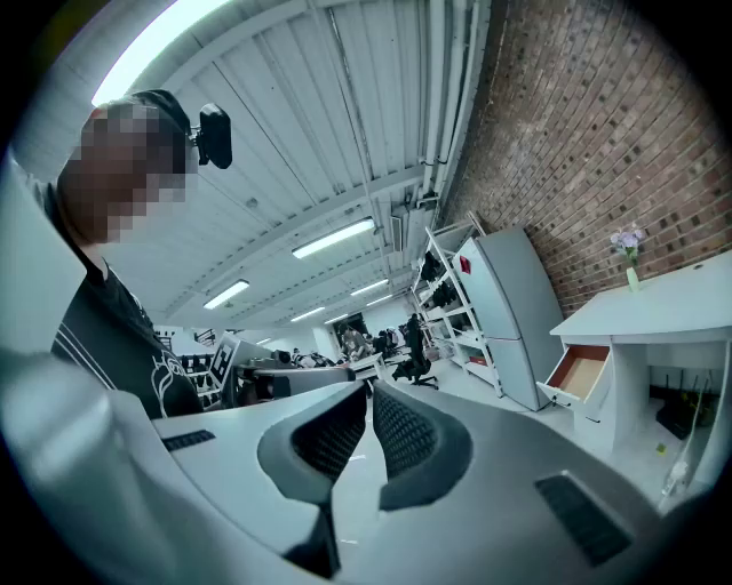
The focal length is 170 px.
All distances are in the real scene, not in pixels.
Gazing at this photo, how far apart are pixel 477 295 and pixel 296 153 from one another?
2.260m

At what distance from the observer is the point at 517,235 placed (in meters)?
1.182

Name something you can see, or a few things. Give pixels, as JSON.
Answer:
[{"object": "drawer", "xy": [582, 373]}]

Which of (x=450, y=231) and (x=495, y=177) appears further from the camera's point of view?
(x=450, y=231)

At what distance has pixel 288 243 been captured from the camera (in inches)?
101.73

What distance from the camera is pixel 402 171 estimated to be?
2048mm

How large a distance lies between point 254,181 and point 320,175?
745 millimetres

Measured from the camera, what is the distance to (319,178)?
1.785m

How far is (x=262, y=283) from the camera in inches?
131.43

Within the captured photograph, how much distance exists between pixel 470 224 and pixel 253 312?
499.7 cm

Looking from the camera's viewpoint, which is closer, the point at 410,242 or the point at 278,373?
the point at 278,373

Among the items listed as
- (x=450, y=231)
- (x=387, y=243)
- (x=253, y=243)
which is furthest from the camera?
(x=387, y=243)

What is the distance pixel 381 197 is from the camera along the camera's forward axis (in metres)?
2.424

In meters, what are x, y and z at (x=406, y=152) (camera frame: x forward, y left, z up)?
(1.795, -0.477, 1.786)

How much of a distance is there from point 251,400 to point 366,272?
416.8cm

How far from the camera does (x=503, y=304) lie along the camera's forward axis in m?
1.110

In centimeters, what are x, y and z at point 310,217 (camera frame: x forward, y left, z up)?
(214.0, 78.1, 102.2)

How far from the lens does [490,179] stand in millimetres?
1362
